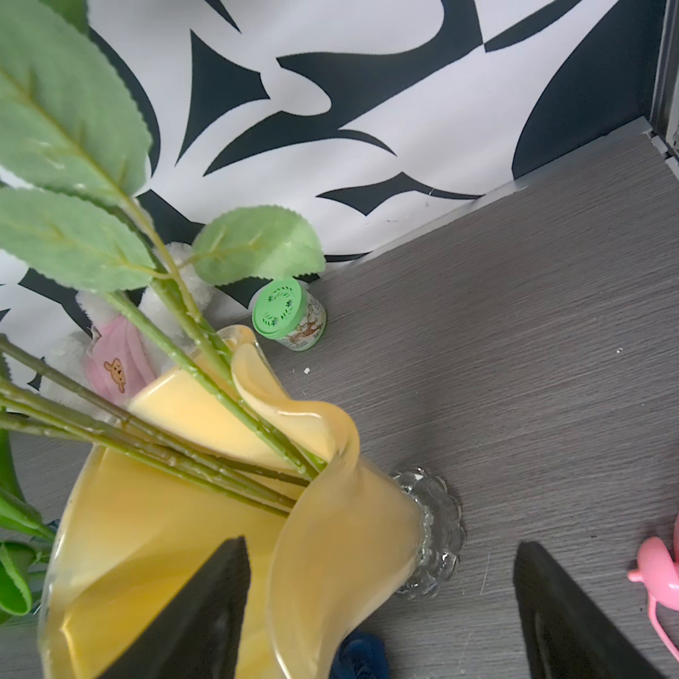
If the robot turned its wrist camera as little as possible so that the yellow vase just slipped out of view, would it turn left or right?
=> Right.
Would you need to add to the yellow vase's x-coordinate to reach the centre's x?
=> Yes.
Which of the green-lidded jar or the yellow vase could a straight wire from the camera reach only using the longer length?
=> The green-lidded jar.
